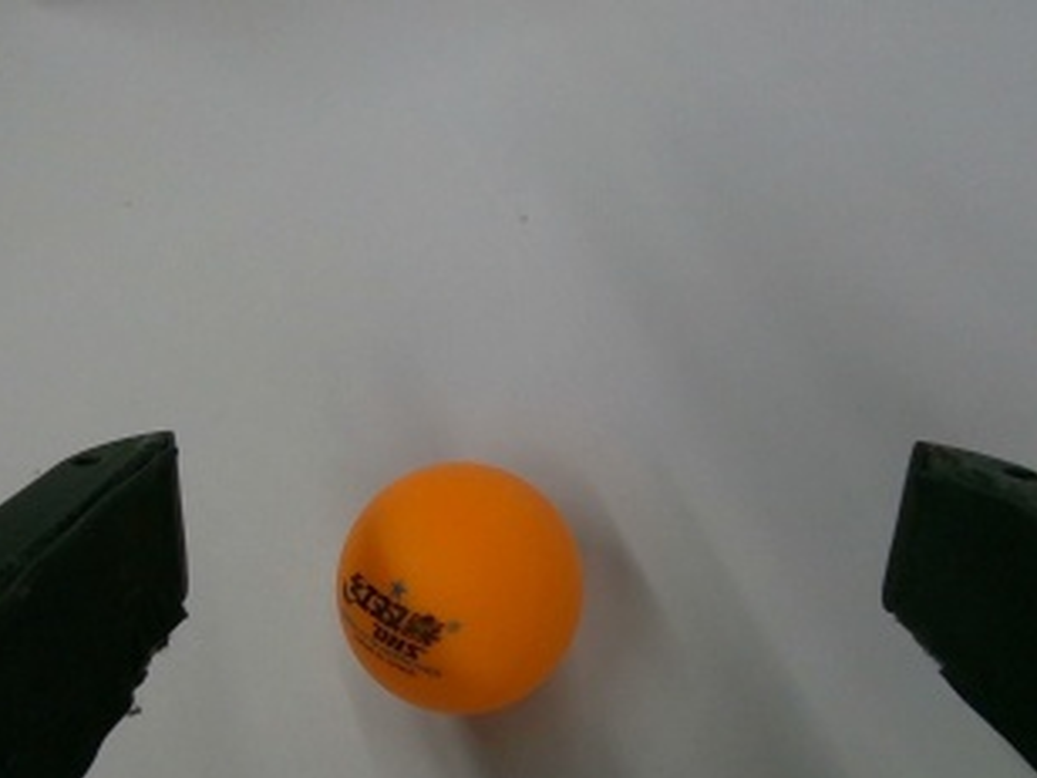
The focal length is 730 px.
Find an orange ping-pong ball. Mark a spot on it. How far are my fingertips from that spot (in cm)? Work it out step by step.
Where the fingertips would meet: at (518, 446), depth ≈ 11.2 cm
Orange ping-pong ball: at (462, 587), depth ≈ 10.5 cm
Ahead = object depth - fingertip depth = 10.5 - 11.2 = -0.7 cm
Right of the fingertips ≈ -0.8 cm
Down from the fingertips ≈ 2.0 cm
Distance = √(ahead² + right² + down²) = √((-0.7)² + (-0.8)² + 2.0²) = 2.3 cm
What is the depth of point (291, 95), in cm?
19.8
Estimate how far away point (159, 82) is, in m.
0.21
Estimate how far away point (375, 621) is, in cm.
10.7
